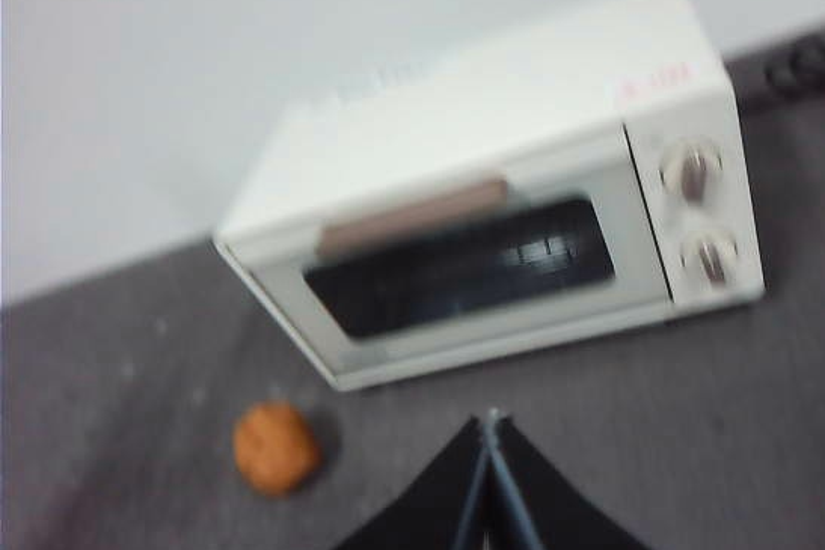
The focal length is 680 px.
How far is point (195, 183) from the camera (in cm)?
90.3
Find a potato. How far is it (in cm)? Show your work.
Pixel: (276, 445)
Endpoints: (242, 416), (305, 479)
Size in the image = sqrt((305 - 242)^2 + (479 - 416)^2) = 89 px
Actual size ≈ 7.4 cm
Depth = focal length * actual size / size in the image = 680 * 7.4 / 89 = 56.5 cm
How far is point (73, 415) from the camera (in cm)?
74.8
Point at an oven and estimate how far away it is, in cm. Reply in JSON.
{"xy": [498, 190], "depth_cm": 42.3}
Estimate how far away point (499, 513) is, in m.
0.106
